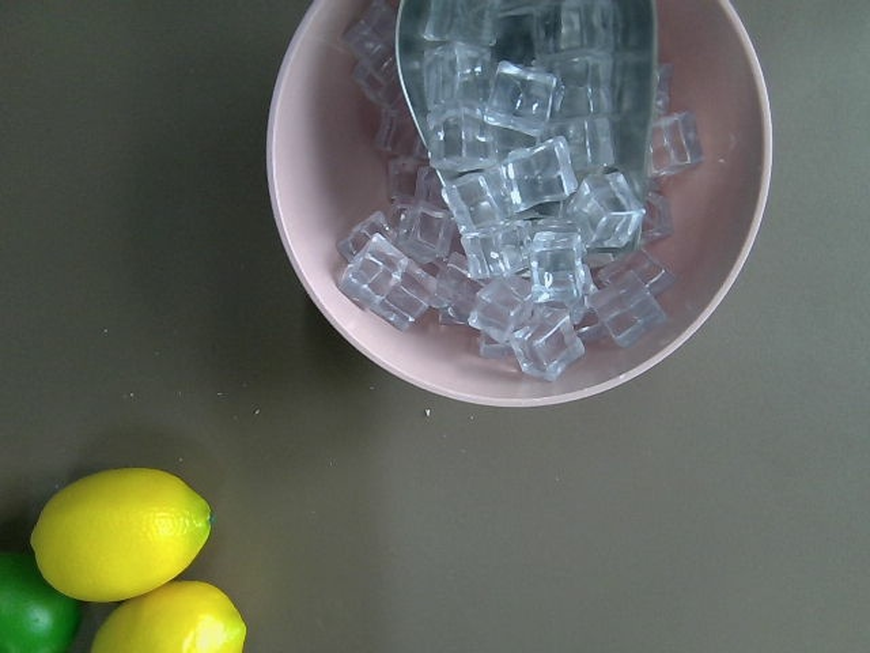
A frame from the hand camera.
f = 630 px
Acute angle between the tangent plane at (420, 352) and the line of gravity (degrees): 15
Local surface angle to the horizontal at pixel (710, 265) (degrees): 82
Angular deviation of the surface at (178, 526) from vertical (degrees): 40
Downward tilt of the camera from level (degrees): 82
